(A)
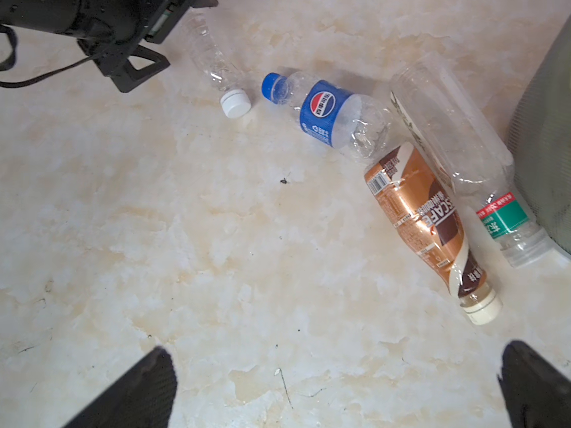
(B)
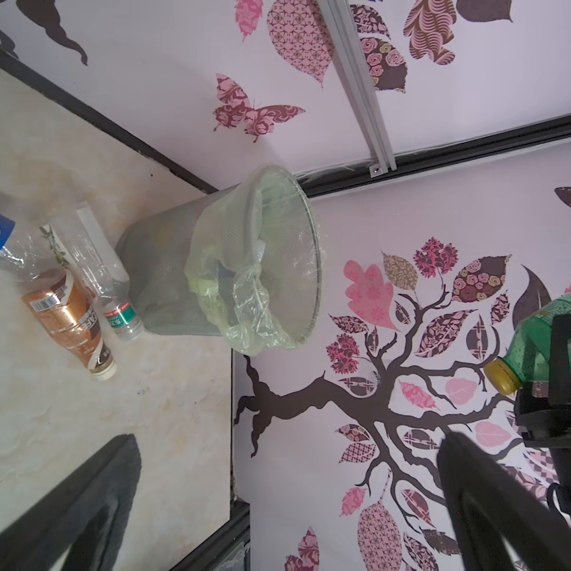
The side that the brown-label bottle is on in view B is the left.
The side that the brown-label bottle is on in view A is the right.
